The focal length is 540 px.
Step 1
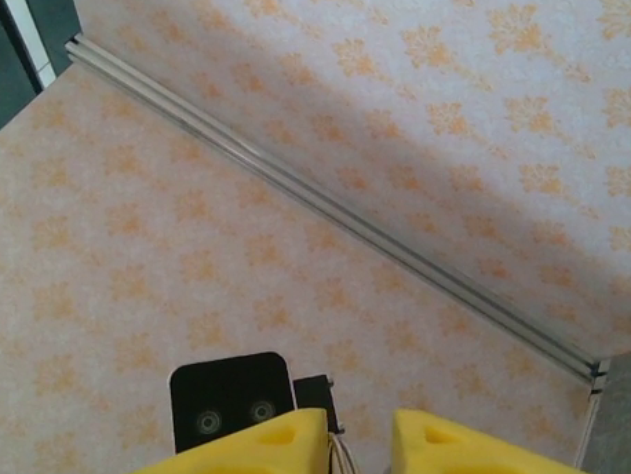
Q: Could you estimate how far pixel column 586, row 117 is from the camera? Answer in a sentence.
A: In this image, the depth of pixel column 586, row 117 is roughly 482 millimetres.
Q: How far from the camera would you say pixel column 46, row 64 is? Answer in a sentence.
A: The camera is separated from pixel column 46, row 64 by 2543 millimetres.
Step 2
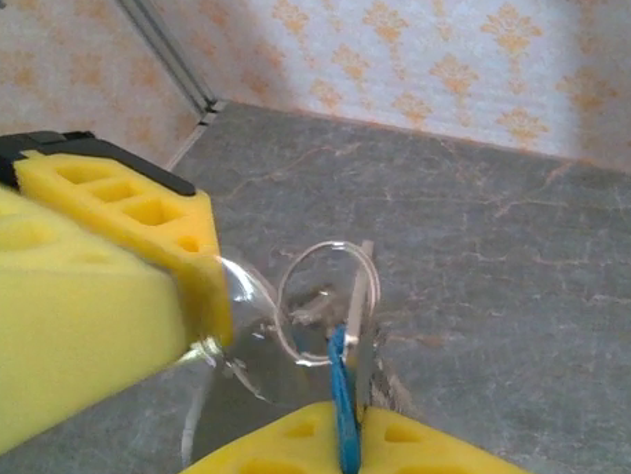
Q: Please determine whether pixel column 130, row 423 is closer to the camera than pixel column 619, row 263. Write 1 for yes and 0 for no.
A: 0
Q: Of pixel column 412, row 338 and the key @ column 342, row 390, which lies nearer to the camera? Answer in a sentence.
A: Of pixel column 412, row 338 and the key @ column 342, row 390, nearest the camera position is the key @ column 342, row 390.
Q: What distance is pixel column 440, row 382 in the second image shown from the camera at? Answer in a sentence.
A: From the lens, pixel column 440, row 382 in the second image shown is about 491 millimetres away.
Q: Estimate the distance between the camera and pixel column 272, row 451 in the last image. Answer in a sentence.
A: The range from the camera to pixel column 272, row 451 in the last image is 75 millimetres.
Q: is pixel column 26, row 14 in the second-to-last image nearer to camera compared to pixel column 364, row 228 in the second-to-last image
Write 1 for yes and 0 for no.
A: 0
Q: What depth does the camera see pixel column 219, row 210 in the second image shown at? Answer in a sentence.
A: Pixel column 219, row 210 in the second image shown sits 743 millimetres from the camera.
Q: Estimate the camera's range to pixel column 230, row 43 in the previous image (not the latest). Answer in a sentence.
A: The camera sees pixel column 230, row 43 in the previous image (not the latest) at a depth of 675 millimetres.
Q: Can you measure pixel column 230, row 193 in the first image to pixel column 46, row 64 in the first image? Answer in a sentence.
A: The vector from pixel column 230, row 193 in the first image to pixel column 46, row 64 in the first image has a length of 2160 millimetres.
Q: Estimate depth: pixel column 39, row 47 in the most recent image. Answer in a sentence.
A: The camera depth at pixel column 39, row 47 in the most recent image is 748 millimetres.
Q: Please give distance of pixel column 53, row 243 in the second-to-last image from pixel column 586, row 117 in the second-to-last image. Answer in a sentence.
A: The distance of pixel column 53, row 243 in the second-to-last image from pixel column 586, row 117 in the second-to-last image is about 678 millimetres.
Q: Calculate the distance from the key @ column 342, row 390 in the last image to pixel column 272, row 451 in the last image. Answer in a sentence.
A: Measured in 3D, the distance from the key @ column 342, row 390 in the last image to pixel column 272, row 451 in the last image is 13 millimetres.
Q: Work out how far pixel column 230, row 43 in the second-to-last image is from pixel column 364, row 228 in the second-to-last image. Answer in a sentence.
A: Pixel column 230, row 43 in the second-to-last image and pixel column 364, row 228 in the second-to-last image sit about 330 millimetres from each other.
